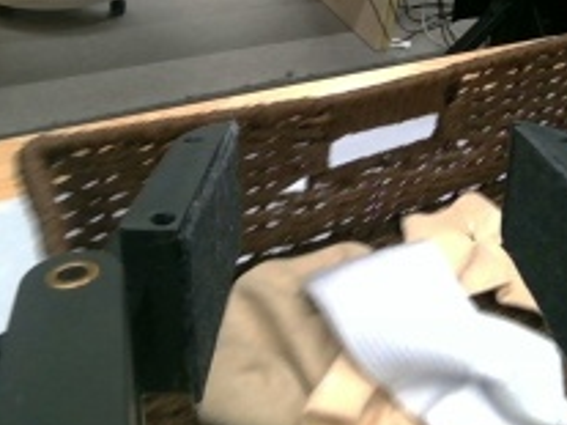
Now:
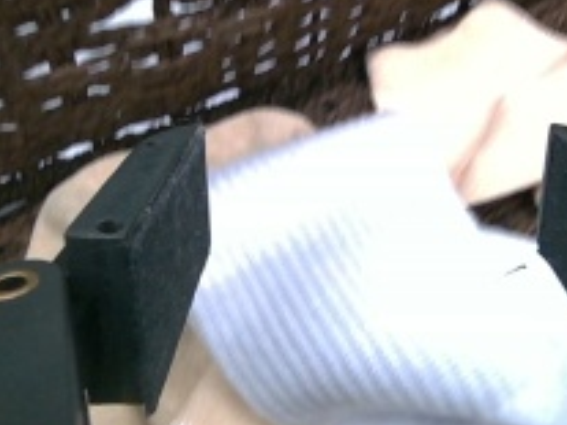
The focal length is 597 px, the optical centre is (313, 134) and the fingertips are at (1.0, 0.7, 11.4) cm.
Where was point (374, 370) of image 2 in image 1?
[418, 350]
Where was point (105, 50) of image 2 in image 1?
[282, 203]
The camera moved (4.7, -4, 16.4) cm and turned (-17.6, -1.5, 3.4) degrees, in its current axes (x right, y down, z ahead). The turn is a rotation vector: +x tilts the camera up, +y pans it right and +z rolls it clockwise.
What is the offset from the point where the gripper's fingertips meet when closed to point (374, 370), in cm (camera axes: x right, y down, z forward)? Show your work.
In image 1: (418, 350)
Lens distortion: small
Without the rotation = (418, 350) rotated by (17.6, 1.5, -3.4) degrees = (434, 152)
Disparity in y = 152 - 370 = -218 px
Pixels from centre = 152 - 134 = 18 px
Depth = (focal length * move down - pixels from centre * move ahead) / disparity = (597 * (-4) - 18 * 16.4) / (-218) = (-2388 - 295.2) / (-218) = -2683.2 / (-218) = 12.3 cm
Right of the camera = (x - centre x) * depth / focal length = (374 - 313) * 12.3 / 597 = 1.3 cm
Down from the camera = (y - centre y) * depth / focal length = (370 - 134) * 12.3 / 597 = 4.9 cm
From the fingertips = (right, down, depth) - fingertips = (1.3, 4.9, 12.3) - (1.0, 0.7, 11.4) = (0.3, 4.2, 0.9) cm
Would closing now pinch that exact spot? no
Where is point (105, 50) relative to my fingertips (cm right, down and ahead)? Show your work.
In image 1: (282, 203)
Lens distortion: small
Without the rotation = (282, 203) rotated by (17.6, 1.5, -3.4) degrees = (296, 19)
Disparity in x = 296 - 105 = 191 px
Pixels from centre = 296 - 313 = -17 px
Depth = (focal length * move right - pixels from centre * move ahead) / disparity = (597 * 4.7 - (-17) * 16.4) / 191 = (2805.9 - (-278.8)) / 191 = 3084.7 / 191 = 16.2 cm
Right of the camera = (x - centre x) * depth / focal length = (105 - 313) * 16.2 / 597 = -5.6 cm
Down from the camera = (y - centre y) * depth / focal length = (50 - 134) * 16.2 / 597 = -2.3 cm
From the fingertips = (right, down, depth) - fingertips = (-5.6, -2.3, 16.2) - (1.0, 0.7, 11.4) = (-6.6, -3.0, 4.8) cm
Would closing now pinch that exact spot? no
